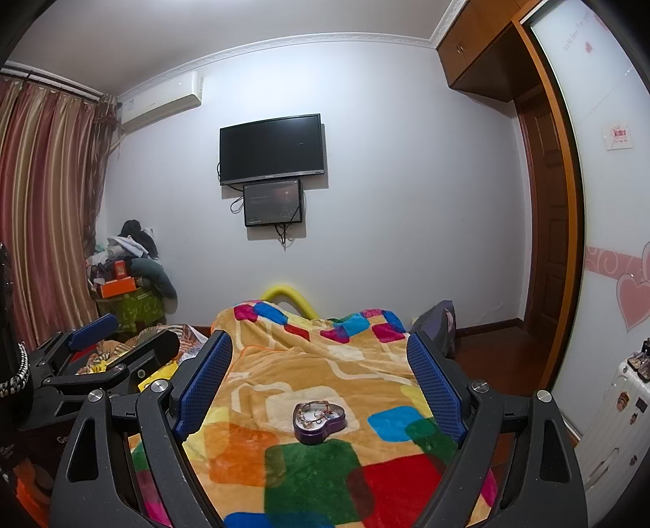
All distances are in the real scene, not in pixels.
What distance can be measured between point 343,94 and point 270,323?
162.9cm

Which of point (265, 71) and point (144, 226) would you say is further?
point (144, 226)

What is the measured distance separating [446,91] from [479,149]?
1.789 feet

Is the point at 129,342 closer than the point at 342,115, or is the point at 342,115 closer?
the point at 129,342

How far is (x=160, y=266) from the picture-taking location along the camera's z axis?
5.593 ft

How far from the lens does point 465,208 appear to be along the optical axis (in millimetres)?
1597

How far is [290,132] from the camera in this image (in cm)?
150.2

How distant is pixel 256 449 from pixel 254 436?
57 millimetres

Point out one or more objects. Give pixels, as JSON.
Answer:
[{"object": "white suitcase", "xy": [609, 423]}]

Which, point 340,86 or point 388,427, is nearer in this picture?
point 388,427

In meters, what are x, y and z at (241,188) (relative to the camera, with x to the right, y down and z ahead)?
(-0.532, -0.569, 1.662)

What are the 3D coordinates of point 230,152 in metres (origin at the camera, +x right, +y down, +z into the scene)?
(-0.605, -0.809, 1.543)

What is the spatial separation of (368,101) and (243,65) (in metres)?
1.06

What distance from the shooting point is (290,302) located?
1.77 m

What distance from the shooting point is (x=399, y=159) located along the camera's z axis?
1.57m

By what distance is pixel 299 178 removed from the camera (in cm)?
161.7

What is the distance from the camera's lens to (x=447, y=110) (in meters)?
1.46

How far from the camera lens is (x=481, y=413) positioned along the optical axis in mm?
66
